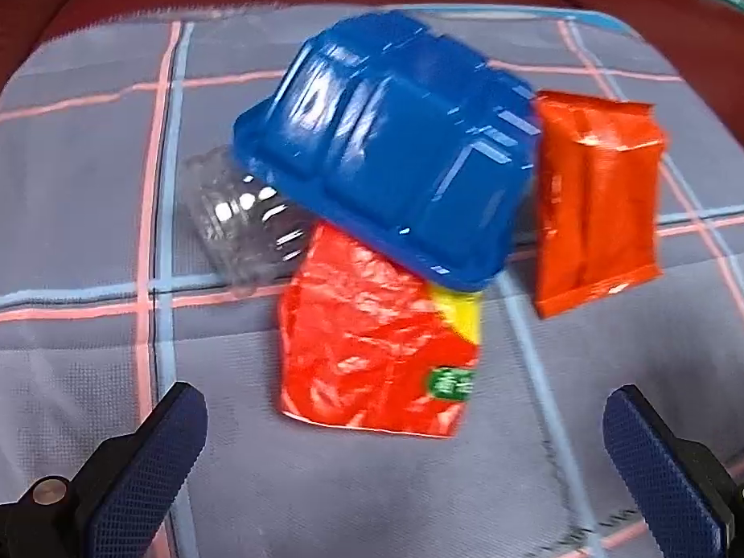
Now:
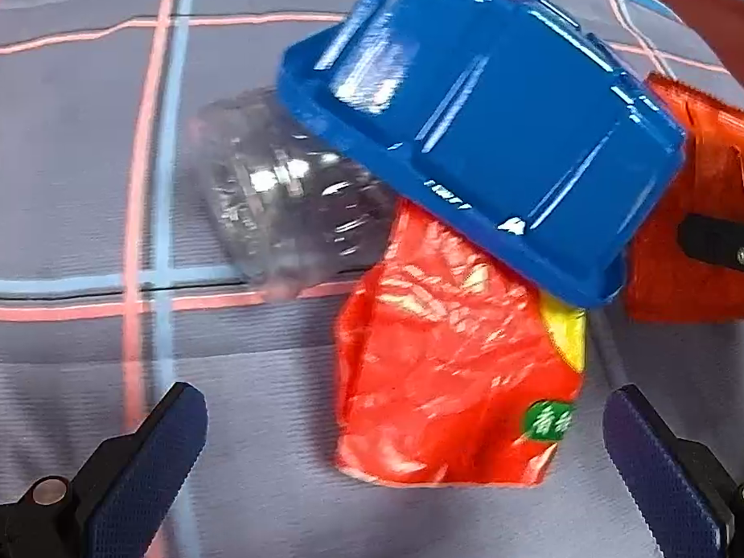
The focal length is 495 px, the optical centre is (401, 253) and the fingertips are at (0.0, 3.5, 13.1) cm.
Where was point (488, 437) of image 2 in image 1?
[395, 392]
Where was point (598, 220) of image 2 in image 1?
[463, 223]
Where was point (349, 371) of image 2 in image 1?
[289, 343]
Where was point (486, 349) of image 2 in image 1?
[385, 322]
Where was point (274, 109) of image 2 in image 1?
[230, 160]
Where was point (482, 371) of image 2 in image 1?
[383, 339]
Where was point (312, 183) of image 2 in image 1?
[256, 212]
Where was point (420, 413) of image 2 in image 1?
[337, 370]
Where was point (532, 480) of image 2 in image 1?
[442, 432]
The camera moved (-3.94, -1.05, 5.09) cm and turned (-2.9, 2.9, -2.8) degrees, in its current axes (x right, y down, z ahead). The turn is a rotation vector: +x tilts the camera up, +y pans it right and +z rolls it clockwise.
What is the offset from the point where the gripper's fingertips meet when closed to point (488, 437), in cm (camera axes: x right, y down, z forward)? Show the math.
Match in image 1: (395, 392)
Lens distortion: small
Corrected for the turn = (395, 392) rotated by (2.9, -2.9, 2.8) degrees = (364, 365)
Shift in x = 364 − 488 = -124 px
Pixels from centre = 364 − 401 = -37 px
Depth = (focal length × move right − pixels from centre × move ahead) ÷ shift = (495 × (-3.94) − (-37) × 5.09) ÷ (-124) = (-1950.3 − (-188.33)) ÷ (-124) = -1761.97 ÷ (-124) = 14.2 cm
Right of the camera ≈ 2.7 cm
Down from the camera ≈ 5.6 cm
Offset = (right, down, depth) − fingertips = (2.7, 5.6, 14.2) − (0.0, 3.5, 13.1) = (2.7, 2.1, 1.1) cm
Between the fingers? no
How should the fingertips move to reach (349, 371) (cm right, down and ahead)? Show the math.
Match in image 1: (289, 343)
Lens distortion: small
Corrected for the turn = (289, 343) rotated by (2.9, -2.9, 2.8) degrees = (260, 312)
Shift in x = 260 − 349 = -89 px
Pixels from centre = 260 − 401 = -141 px
Depth = (focal length × move right − pixels from centre × move ahead) ÷ shift = (495 × (-3.94) − (-141) × 5.09) ÷ (-89) = (-1950.3 − (-717.69)) ÷ (-89) = -1232.61 ÷ (-89) = 13.8 cm
Right of the camera = (x − centre x) × depth ÷ focal length = (349 − 401) × 13.8 ÷ 495 = -1.4 cm
Down from the camera = (y − centre y) × depth ÷ focal length = (371 − 253) × 13.8 ÷ 495 = 3.3 cm
Offset = (right, down, depth) − fingertips = (-1.4, 3.3, 13.8) − (0.0, 3.5, 13.1) = (-1.4, -0.2, 0.7) cm
Between the fingers? maybe
